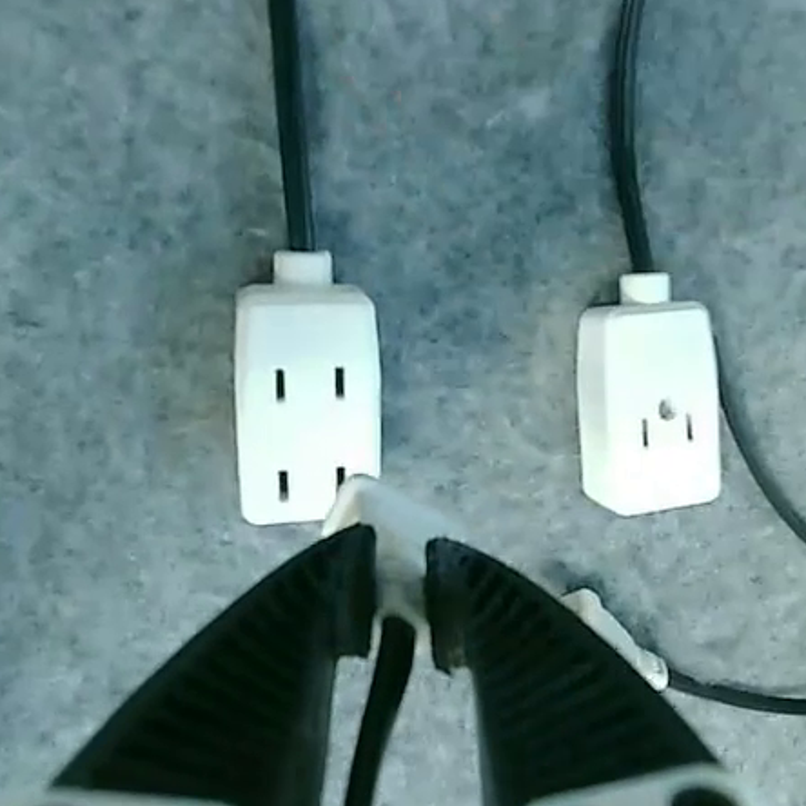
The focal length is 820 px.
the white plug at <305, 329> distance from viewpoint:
16.3 cm
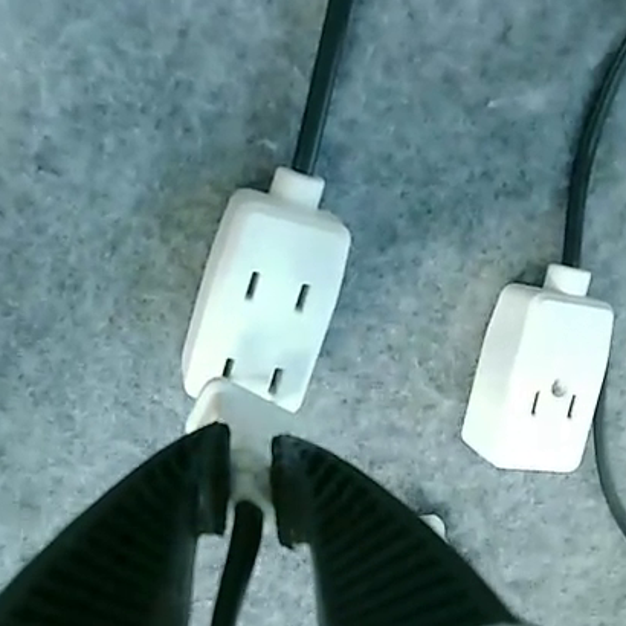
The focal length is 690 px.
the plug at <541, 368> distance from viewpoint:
18.5 cm
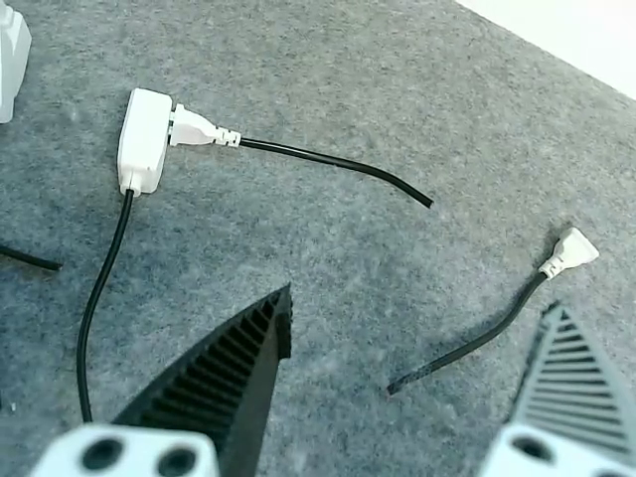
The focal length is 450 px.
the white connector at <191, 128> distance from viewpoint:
30.9 cm
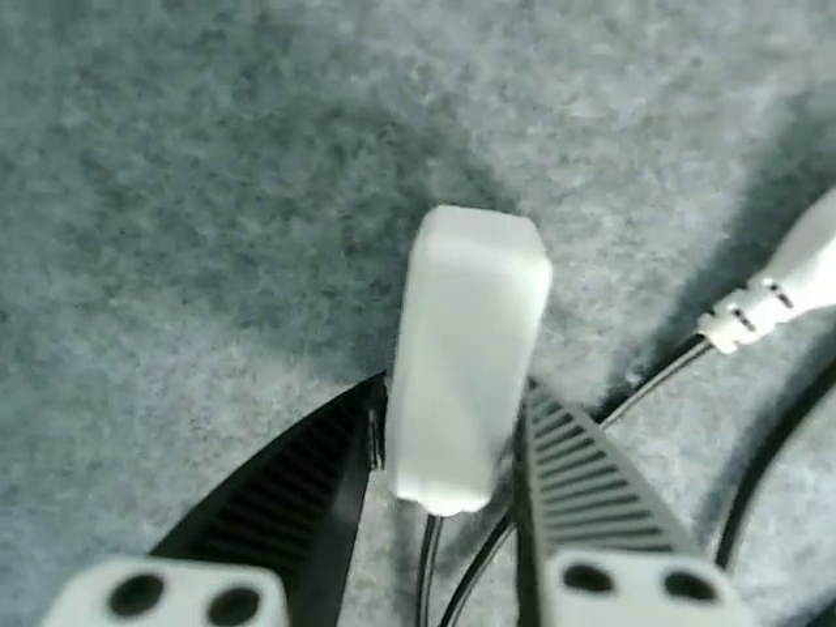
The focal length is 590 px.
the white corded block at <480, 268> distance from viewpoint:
10.4 cm
